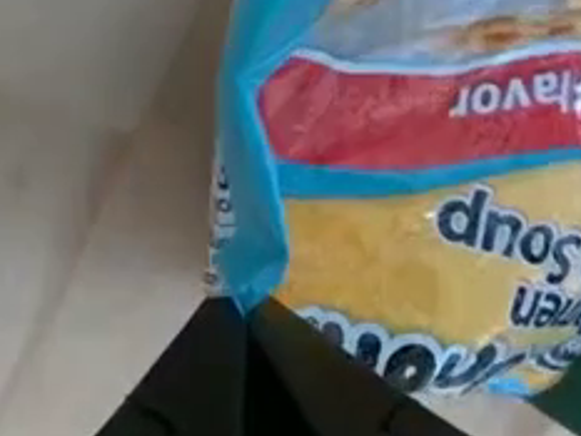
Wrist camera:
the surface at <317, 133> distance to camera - 11.6 cm
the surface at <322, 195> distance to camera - 11.8 cm
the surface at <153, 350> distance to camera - 15.9 cm
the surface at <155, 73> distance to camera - 13.1 cm
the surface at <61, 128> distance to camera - 12.4 cm
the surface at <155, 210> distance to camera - 14.4 cm
